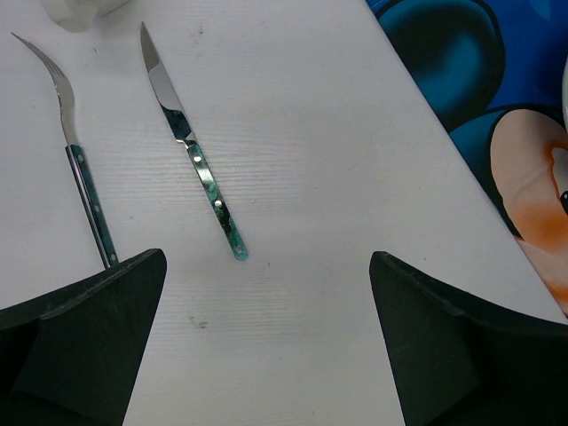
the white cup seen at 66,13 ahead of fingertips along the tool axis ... 16.6 centimetres
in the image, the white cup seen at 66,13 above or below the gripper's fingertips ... above
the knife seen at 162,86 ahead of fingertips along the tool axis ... 21.2 centimetres
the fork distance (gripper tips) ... 23.4 centimetres
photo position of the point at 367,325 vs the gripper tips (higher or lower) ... lower
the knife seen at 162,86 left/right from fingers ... left 10.3 centimetres
